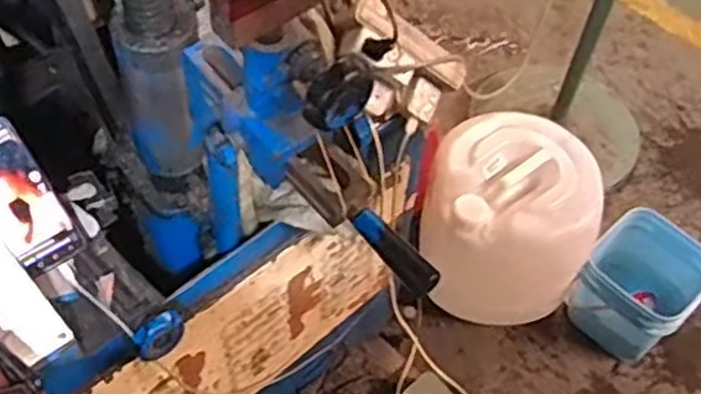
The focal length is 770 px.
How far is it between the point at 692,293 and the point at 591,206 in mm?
336

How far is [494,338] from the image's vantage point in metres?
1.497

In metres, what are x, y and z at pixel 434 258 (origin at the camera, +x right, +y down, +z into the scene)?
(0.156, 0.114, 1.401)

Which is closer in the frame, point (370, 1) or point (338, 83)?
point (338, 83)

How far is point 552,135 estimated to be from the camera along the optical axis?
138.8 centimetres

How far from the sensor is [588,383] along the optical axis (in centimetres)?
144.9

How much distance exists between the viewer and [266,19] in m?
0.526

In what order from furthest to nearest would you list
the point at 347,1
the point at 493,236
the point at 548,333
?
the point at 548,333, the point at 493,236, the point at 347,1

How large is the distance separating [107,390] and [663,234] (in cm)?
109.1

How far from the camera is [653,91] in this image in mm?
2004

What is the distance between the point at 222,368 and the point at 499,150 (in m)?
0.652

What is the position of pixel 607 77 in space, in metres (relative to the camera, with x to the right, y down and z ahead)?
(0.675, -0.310, 2.004)

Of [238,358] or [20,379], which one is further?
[238,358]

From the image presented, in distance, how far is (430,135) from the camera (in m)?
1.591

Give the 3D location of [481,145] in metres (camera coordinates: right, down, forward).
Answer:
(0.235, -0.090, 1.367)

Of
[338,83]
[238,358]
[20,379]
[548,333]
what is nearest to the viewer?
[338,83]

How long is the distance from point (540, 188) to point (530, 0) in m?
1.046

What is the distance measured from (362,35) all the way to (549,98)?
1.085 meters

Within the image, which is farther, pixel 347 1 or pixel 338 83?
pixel 347 1

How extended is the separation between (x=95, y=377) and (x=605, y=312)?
0.965 meters

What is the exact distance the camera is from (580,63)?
1.585 meters

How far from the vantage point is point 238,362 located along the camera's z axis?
1.023 metres

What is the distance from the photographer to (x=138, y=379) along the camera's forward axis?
0.865 m
